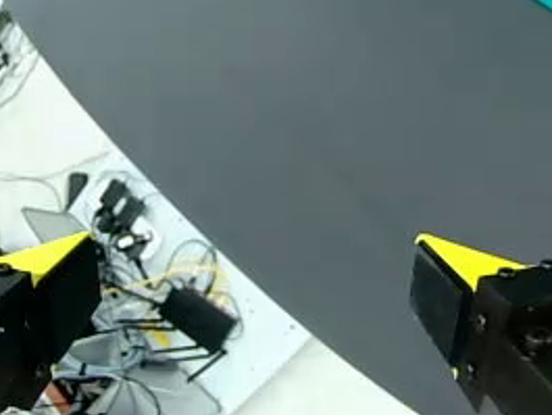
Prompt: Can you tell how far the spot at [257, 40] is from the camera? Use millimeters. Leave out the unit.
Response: 456

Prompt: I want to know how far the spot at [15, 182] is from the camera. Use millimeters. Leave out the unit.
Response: 1575

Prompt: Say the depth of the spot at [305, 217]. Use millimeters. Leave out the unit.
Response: 430

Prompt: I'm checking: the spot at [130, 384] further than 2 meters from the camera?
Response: No.

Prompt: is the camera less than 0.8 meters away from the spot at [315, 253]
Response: Yes.

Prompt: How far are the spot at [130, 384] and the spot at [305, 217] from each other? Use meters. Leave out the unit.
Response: 0.769

